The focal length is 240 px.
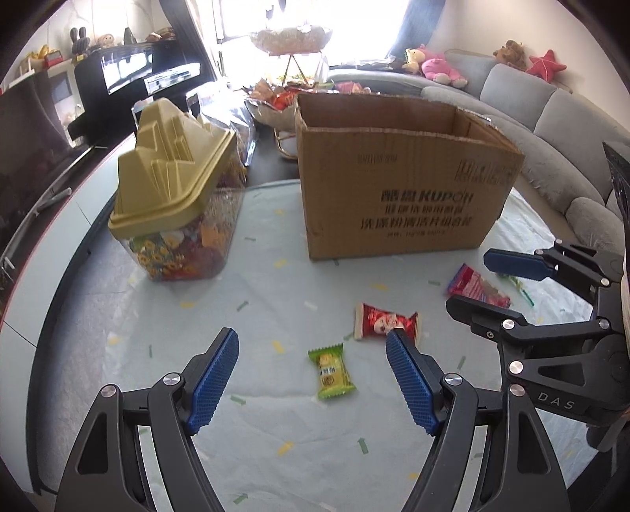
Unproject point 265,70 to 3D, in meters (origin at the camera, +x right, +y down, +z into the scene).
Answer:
(-0.711, -3.014, 2.737)

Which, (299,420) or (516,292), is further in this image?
(516,292)

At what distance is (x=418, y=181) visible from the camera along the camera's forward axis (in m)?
0.186

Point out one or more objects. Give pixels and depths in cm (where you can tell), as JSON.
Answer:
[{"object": "long red-pink packet", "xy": [478, 286], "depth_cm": 22.0}, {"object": "open cardboard box", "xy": [398, 177], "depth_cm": 18.4}, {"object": "red candy packet", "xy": [388, 322], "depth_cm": 20.0}, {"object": "green snack packet", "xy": [333, 371], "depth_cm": 18.1}, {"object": "tiered snack stand", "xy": [291, 43]}, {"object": "tan ridged lid", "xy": [177, 196], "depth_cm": 19.0}]

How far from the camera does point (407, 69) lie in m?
1.522

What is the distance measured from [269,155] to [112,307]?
402mm

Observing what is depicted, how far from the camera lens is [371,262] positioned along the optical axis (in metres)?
0.265

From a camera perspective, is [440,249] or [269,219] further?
[269,219]

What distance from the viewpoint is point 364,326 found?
208 millimetres

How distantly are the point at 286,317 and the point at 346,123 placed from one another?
0.246 metres

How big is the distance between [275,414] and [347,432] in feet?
0.199

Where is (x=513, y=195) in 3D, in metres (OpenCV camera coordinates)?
(0.403, -0.145, 0.344)

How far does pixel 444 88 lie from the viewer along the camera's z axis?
1166 millimetres

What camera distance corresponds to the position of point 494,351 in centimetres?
18.6

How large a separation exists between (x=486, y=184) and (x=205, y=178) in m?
0.283

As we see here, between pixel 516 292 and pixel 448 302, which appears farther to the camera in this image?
pixel 516 292

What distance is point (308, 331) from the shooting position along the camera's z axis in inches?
8.61

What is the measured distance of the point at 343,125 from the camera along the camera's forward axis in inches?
10.71
